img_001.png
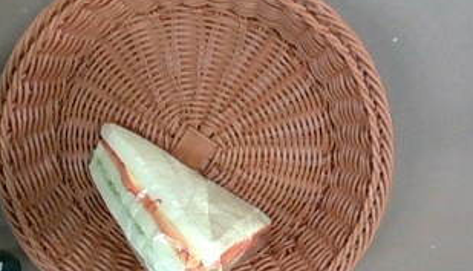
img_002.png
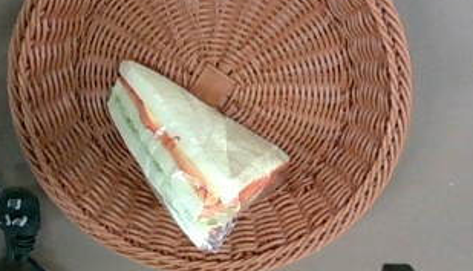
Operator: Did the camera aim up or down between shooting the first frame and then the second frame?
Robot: down
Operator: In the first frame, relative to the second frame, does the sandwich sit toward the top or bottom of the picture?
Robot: bottom
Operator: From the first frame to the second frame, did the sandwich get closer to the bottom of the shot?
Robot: no
